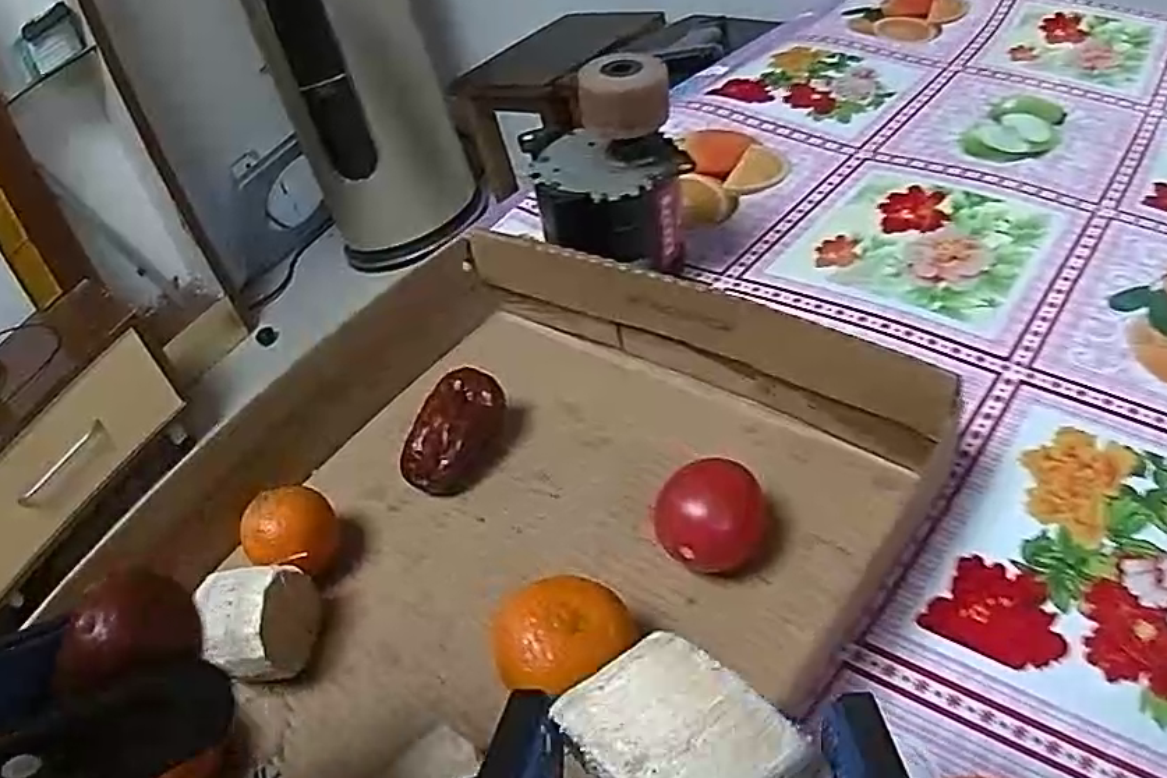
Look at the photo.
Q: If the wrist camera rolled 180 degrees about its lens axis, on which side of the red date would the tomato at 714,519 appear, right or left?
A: Left.
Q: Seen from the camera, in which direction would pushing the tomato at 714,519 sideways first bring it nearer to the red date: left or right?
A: Left.
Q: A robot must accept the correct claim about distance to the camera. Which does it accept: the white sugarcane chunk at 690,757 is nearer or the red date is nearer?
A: The white sugarcane chunk is nearer.
